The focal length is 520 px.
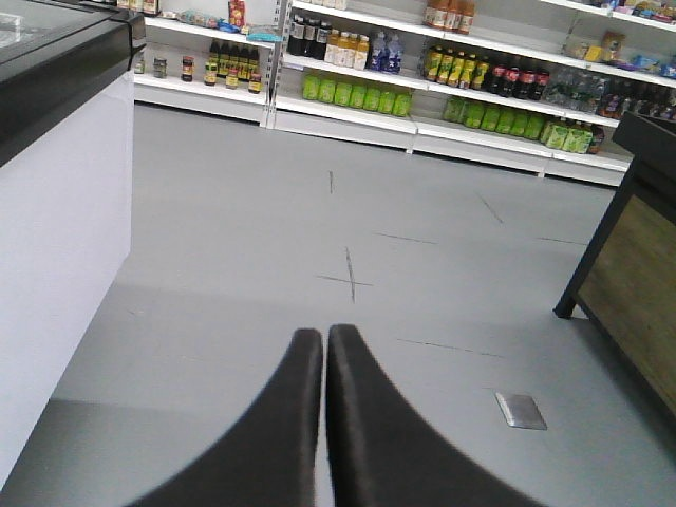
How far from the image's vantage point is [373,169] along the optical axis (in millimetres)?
2906

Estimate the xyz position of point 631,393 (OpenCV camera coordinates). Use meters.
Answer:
(0.947, 0.505, 1.637)

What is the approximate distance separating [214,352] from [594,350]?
1.277 metres

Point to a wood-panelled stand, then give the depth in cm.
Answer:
[634,275], 162.3 cm

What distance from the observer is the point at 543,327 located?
6.091ft

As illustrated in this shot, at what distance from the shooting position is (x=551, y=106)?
3.360 metres

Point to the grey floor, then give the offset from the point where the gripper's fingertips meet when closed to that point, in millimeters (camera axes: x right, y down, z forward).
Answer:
(212, 243), offset (-410, 15, 1767)

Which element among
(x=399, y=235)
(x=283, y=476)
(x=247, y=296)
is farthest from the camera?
(x=399, y=235)

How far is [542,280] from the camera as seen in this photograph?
2169mm

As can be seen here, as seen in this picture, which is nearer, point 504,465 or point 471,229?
point 504,465

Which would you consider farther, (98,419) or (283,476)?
(98,419)

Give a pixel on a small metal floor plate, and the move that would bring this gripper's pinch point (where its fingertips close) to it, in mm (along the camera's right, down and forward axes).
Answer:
[523, 410], offset (550, 471, 1348)

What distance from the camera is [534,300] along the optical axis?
201.3 centimetres

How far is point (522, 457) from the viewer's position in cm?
131.9

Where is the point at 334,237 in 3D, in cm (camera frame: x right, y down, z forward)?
(3.3, 2.5, 212.8)

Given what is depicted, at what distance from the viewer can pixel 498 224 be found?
2.592 meters

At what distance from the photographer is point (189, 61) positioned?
10.004 ft

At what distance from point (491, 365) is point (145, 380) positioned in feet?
3.293

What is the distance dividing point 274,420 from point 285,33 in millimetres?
3353

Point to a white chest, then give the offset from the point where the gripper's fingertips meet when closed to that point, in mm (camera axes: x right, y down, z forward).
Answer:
(53,211), offset (-367, -56, 586)

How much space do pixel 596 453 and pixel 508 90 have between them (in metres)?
2.419
